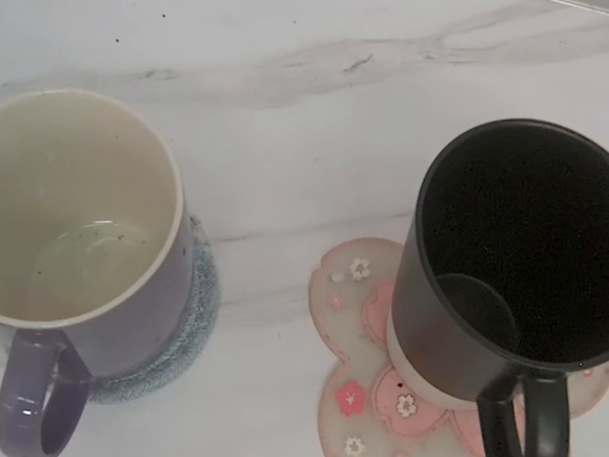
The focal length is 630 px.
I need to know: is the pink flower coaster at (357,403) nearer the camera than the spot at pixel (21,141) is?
nope
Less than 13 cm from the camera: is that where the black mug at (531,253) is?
nope
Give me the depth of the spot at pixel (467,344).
~20.3 cm
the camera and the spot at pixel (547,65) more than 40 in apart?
nope
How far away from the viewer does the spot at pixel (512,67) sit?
~38.5 cm
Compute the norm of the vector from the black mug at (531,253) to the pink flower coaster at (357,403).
~9.9 cm
